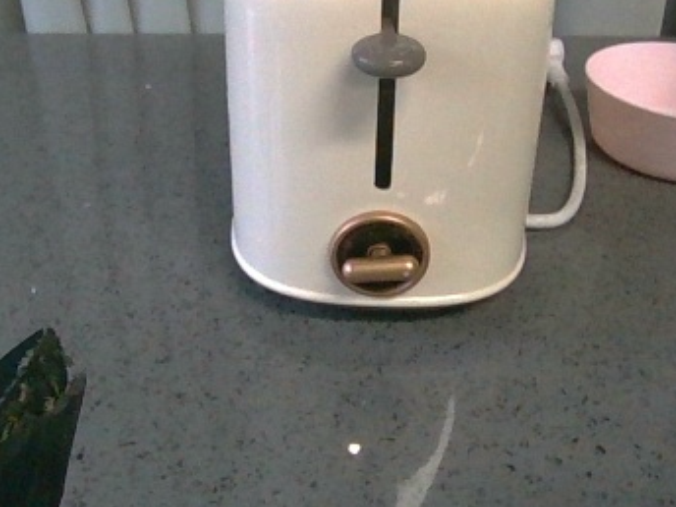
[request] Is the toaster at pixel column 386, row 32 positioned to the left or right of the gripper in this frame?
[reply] right
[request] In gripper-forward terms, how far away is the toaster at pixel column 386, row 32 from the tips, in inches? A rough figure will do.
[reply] 7
